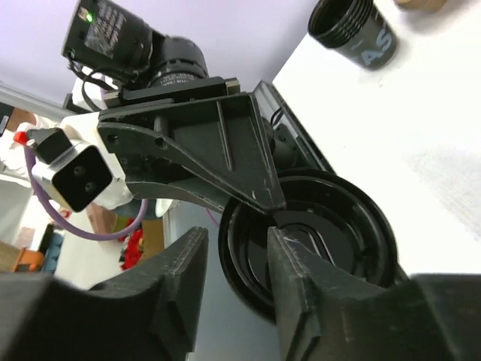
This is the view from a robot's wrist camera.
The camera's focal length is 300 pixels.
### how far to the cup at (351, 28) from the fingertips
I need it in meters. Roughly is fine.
0.36 m

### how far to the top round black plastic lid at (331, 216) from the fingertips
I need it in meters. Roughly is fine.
0.06 m

